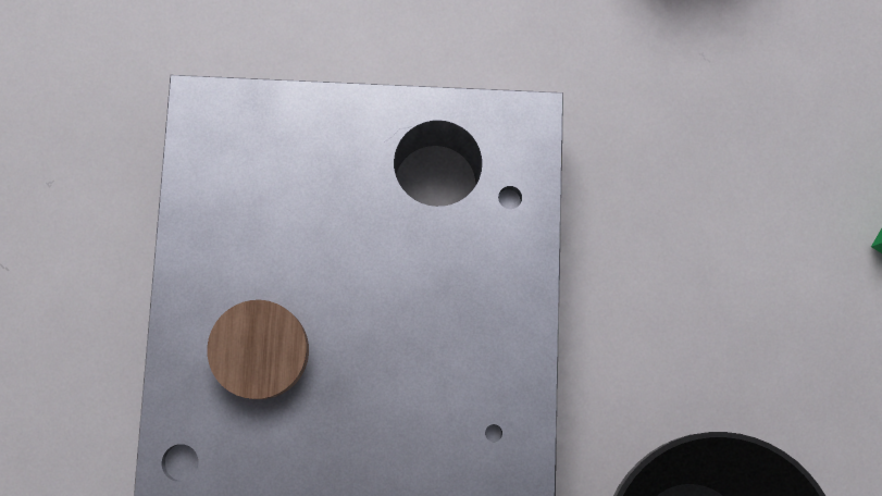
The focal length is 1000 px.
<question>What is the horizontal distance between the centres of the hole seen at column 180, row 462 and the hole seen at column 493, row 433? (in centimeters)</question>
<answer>11 centimetres.</answer>
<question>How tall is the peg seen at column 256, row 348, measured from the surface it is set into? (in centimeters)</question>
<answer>1 centimetre.</answer>
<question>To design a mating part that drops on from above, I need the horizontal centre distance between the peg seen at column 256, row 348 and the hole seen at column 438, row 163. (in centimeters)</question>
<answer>9 centimetres.</answer>
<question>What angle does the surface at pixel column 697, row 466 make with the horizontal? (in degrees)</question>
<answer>52 degrees.</answer>
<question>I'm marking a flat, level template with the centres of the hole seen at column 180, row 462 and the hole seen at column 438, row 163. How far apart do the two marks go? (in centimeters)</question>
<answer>14 centimetres.</answer>
